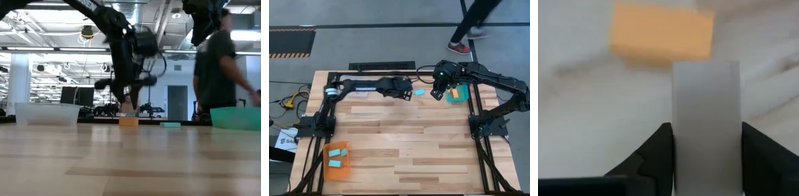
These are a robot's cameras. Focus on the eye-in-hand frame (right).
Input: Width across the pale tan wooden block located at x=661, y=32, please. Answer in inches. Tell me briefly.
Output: Something like 1.3 in.
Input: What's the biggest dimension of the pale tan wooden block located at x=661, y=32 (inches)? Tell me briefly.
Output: Roughly 2.4 in.
